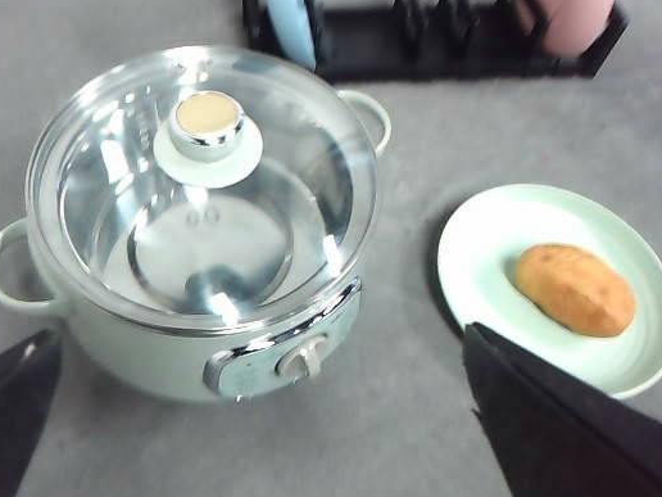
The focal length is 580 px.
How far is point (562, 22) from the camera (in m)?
0.612
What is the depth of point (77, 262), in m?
0.371
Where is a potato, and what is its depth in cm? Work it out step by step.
Position in the image: (577, 290)
Edge pixels: (556, 320), (595, 256)
Span in pixels = sqrt((595 - 556)^2 + (320 - 256)^2) = 75 px
Physical span: about 6.2 cm
Distance = focal length * physical span / span in pixels = 580 * 6.2 / 75 = 47.9 cm
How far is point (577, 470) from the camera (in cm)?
8.5
